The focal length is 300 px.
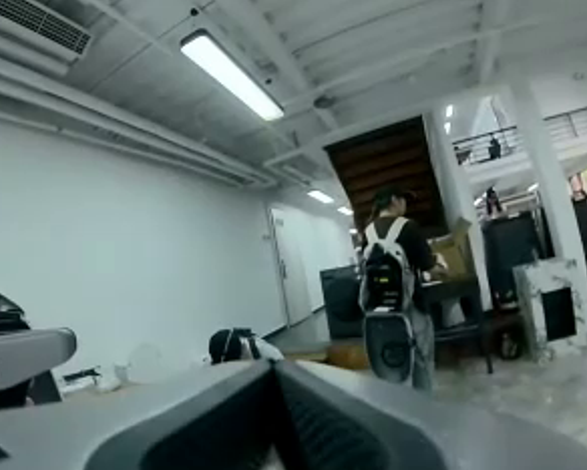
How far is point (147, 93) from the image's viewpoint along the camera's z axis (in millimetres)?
2305

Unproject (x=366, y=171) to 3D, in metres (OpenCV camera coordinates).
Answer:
(1.065, -0.905, 4.251)

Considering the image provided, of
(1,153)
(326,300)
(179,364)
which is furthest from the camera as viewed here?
(326,300)

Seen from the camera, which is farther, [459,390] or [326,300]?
[326,300]

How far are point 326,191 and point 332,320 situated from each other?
231.5 centimetres

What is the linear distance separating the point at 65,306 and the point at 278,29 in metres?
2.539

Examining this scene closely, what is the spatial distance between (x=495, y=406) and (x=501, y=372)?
586 millimetres

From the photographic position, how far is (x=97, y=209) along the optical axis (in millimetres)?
2181

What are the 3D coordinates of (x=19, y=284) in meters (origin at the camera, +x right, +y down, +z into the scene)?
(-1.762, 0.357, 1.540)

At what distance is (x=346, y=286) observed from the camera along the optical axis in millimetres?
3586

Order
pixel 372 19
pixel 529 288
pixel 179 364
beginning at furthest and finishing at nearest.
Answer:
pixel 179 364 > pixel 529 288 > pixel 372 19

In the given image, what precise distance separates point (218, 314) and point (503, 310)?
314.7 centimetres

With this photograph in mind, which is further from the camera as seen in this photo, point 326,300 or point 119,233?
point 326,300

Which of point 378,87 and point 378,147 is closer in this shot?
point 378,87

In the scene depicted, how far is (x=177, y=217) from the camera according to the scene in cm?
304.8

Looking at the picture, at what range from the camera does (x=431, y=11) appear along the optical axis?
1.917 meters

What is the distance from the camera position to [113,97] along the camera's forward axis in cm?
222.3

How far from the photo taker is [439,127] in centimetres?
325.1

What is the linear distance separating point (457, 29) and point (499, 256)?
2314 mm

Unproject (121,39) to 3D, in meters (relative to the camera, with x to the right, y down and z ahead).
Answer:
(-1.178, -1.331, 1.646)

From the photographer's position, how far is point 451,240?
3147 mm

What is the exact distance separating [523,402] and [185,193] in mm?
3593

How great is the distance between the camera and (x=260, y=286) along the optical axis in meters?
4.357
